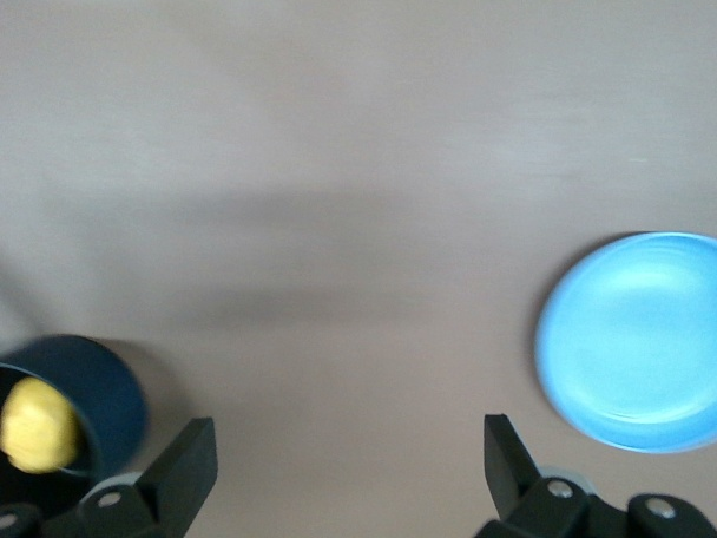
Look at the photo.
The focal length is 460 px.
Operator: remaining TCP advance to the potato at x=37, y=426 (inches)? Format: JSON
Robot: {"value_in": 9}
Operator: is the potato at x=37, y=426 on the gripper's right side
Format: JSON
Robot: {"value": false}
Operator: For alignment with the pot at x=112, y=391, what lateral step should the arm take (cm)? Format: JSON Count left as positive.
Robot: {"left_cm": 23}
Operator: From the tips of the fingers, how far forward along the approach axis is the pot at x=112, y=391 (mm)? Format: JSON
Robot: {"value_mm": 239}
